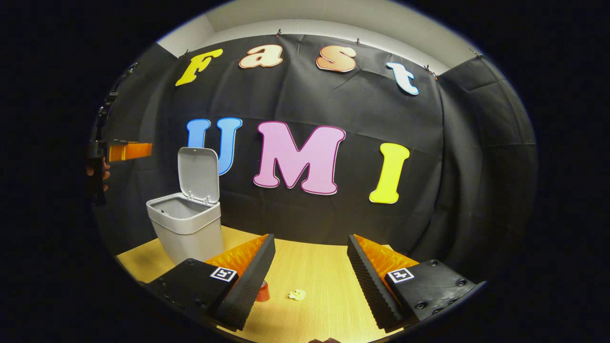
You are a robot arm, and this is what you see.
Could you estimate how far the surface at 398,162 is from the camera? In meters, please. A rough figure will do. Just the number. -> 0.59
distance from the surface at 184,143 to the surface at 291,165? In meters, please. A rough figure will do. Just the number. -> 0.59
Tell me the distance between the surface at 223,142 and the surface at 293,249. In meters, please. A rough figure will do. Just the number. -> 0.64
